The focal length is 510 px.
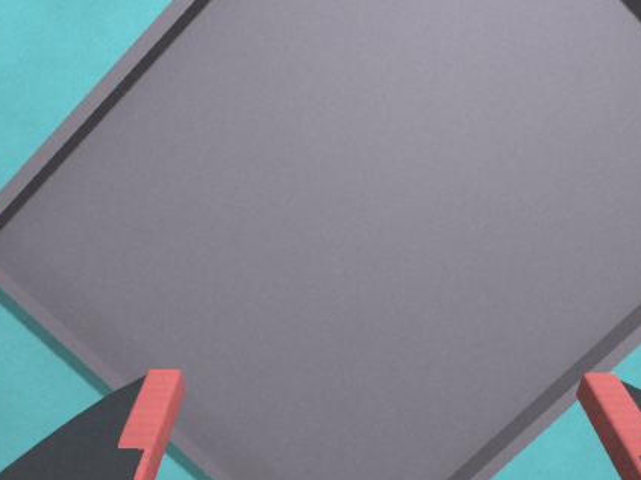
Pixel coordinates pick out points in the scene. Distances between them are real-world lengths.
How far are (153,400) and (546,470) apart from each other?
196 mm

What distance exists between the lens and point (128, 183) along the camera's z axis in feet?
0.687

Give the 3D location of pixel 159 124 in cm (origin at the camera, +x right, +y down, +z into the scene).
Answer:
(-6.5, -4.6, 20.7)

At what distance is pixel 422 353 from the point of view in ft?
0.714

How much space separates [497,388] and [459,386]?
0.053 feet

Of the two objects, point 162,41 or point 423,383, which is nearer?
point 162,41

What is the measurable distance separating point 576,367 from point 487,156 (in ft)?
0.317

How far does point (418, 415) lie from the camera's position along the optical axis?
0.221 m

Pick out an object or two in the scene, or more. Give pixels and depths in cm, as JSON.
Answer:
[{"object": "tray", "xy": [390, 218], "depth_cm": 21.1}]

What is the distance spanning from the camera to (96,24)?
0.674 ft

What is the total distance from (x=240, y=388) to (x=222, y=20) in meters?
0.151

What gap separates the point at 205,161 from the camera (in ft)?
0.684

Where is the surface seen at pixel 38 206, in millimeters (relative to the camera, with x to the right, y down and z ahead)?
(-116, -14, 211)

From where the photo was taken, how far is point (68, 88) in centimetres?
20.8

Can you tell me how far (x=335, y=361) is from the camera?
218 mm

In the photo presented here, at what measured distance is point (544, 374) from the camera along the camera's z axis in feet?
0.717
